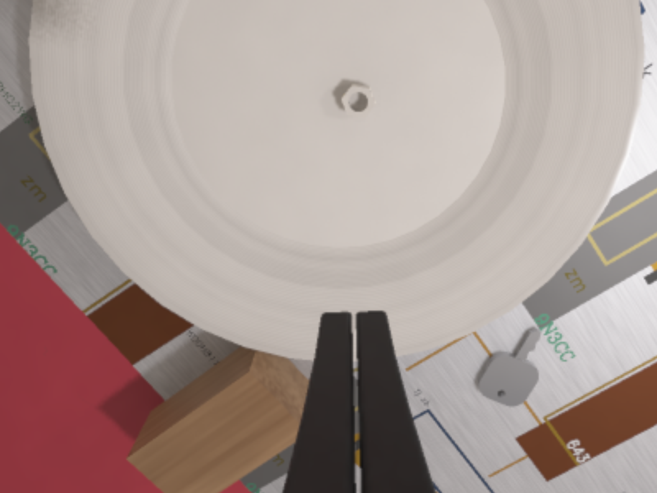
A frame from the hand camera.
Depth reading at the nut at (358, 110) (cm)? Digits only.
26.0
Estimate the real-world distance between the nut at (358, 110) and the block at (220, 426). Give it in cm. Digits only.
15.9
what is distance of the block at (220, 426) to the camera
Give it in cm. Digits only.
29.7
